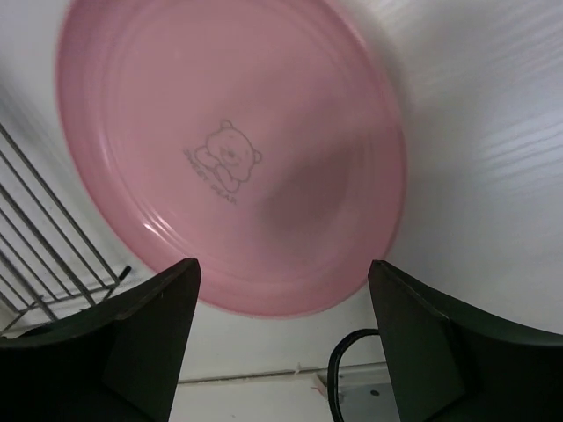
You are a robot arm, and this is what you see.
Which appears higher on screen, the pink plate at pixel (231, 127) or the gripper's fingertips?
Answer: In the frame, the pink plate at pixel (231, 127) appears higher than the gripper's fingertips.
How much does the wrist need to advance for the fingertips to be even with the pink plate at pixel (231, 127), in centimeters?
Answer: Around 7.6 cm forward.
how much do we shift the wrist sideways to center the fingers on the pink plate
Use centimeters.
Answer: About 2.6 cm to the left.
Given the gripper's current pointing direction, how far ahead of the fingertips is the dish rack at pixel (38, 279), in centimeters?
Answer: I'd say 10.2 cm.
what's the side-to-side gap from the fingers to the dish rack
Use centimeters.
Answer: 25.2 cm to the left to line up with the dish rack.
